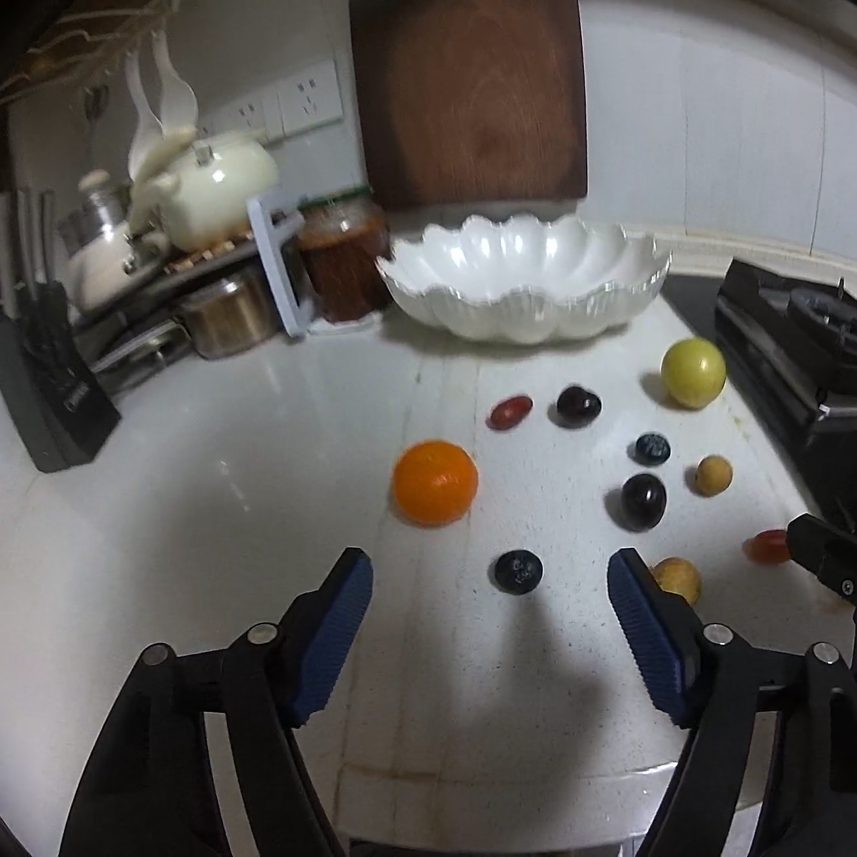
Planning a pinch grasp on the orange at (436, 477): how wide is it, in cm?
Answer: 4.4 centimetres.
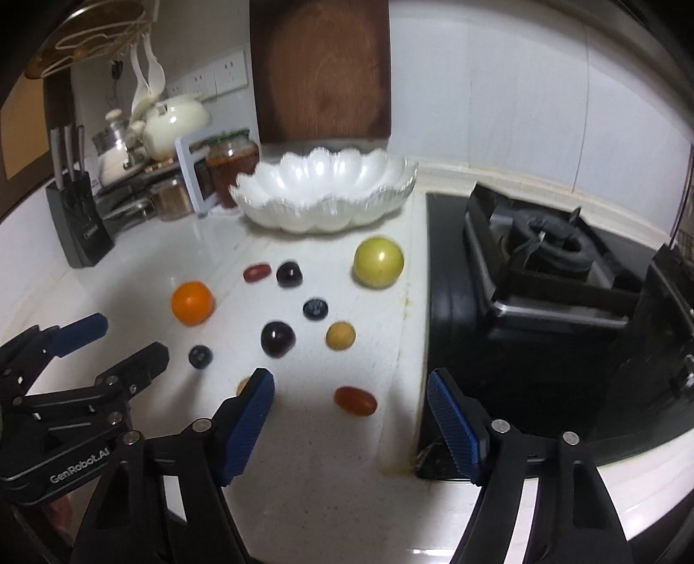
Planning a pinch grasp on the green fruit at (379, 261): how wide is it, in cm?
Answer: 4.6 centimetres.
